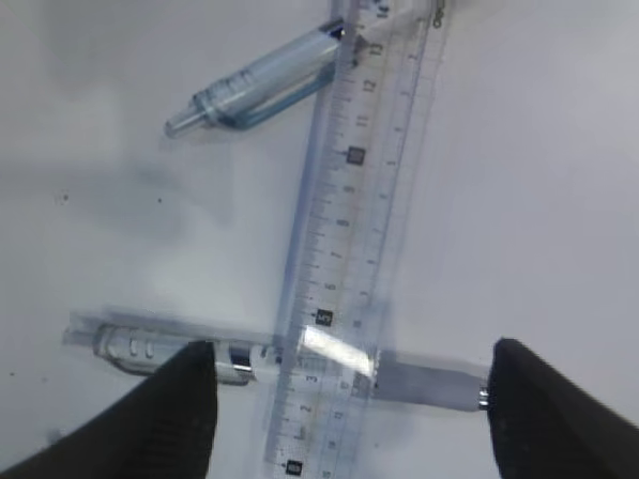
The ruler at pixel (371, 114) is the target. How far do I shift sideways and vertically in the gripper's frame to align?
right 6 mm, up 52 mm

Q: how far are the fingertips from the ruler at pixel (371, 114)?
76 mm

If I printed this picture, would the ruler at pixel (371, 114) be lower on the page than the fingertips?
no

